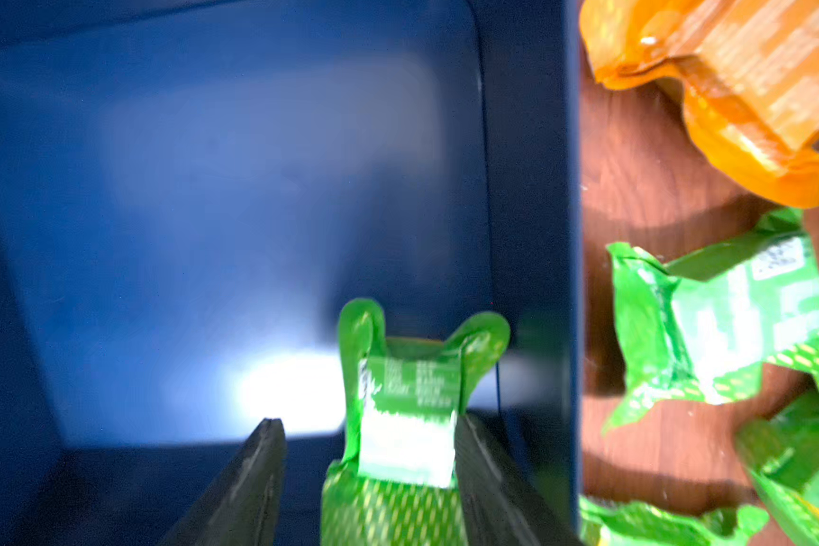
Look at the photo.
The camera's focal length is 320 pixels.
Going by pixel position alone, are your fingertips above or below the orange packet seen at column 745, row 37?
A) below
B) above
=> A)
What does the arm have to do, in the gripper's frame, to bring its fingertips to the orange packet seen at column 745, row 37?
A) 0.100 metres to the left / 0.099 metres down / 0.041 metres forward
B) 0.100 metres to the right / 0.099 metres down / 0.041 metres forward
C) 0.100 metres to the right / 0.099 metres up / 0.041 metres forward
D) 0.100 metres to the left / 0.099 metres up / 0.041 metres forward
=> C)
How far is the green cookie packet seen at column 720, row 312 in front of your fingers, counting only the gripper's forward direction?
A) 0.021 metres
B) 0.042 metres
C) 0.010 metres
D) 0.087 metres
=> A)
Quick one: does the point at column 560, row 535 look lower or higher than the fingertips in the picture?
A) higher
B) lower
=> B)
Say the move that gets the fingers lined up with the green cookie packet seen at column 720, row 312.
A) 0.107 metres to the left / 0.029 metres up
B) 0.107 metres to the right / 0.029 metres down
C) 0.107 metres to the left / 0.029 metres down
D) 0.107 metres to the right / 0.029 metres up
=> D)
